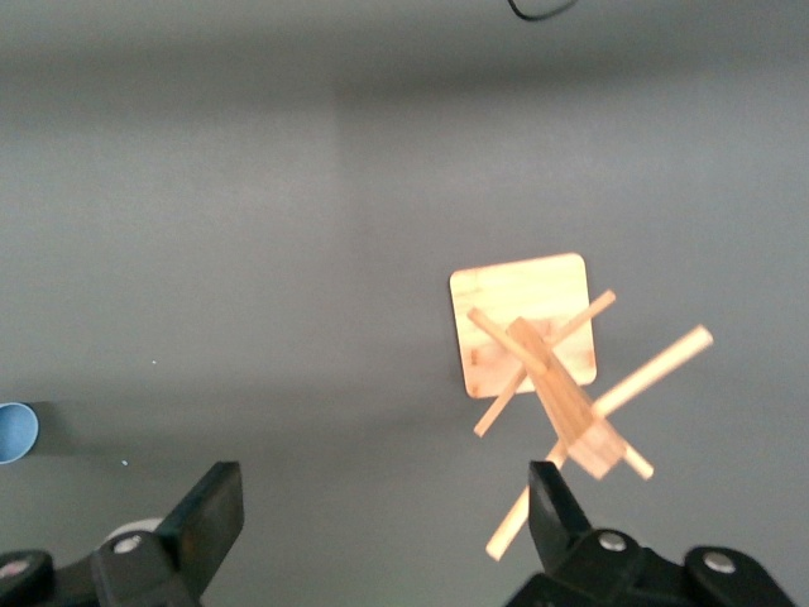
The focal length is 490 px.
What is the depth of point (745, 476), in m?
0.613
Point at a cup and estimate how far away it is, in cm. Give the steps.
Pixel: (14, 433)
Endpoints: (19, 402), (19, 458)
Size in pixels = 458 - 402 = 56 px
Real size ≈ 7.5 cm
Distance from the camera = focal length × real size / size in pixels = 490 × 7.5 / 56 = 65.6 cm
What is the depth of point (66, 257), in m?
0.645
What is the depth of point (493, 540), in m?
0.292
